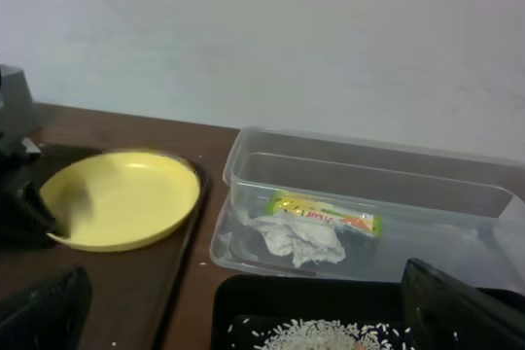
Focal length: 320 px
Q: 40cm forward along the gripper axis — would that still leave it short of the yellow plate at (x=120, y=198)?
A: No.
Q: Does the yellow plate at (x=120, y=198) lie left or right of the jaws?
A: Left.
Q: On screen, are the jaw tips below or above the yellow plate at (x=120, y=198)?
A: Below.
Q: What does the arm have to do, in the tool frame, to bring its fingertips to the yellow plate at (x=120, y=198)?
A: Left by 15.1cm, down by 12.1cm and forward by 27.2cm.
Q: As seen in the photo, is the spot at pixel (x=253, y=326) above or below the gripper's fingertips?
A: Below.
